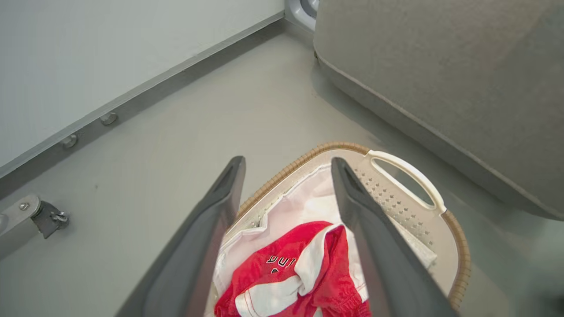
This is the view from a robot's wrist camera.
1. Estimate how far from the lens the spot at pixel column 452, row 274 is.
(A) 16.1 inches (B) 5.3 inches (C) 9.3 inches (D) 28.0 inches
C
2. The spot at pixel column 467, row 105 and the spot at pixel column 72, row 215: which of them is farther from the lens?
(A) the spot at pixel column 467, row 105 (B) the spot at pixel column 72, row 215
B
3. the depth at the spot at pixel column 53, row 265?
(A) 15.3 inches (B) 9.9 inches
A
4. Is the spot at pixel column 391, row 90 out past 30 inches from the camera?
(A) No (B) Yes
A
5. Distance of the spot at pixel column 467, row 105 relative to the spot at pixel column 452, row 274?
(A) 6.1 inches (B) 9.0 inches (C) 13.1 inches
B
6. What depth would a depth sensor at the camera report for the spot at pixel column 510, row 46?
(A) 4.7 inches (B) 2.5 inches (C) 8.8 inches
C
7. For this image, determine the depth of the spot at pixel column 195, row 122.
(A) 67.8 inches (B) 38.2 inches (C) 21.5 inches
C
